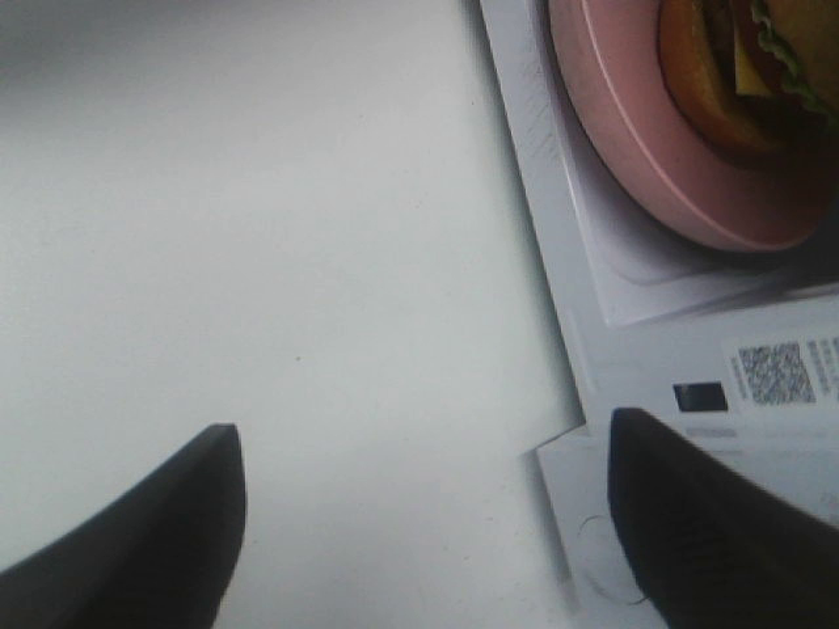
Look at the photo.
Question: Can you tell if your hand is to the left of the QR label at x=774, y=374?
Answer: Yes

Question: Someone wants to drag the QR label at x=774, y=374 to the plate at x=629, y=131. Do they drag it right or left in the picture?
Answer: Left

Question: How should the gripper move laterally to line up with the burger at x=749, y=66: to the right or to the left?
Answer: Right

Question: If the gripper were moved 0.036 m forward, would its fingertips pass beyond the QR label at x=774, y=374?
Answer: No

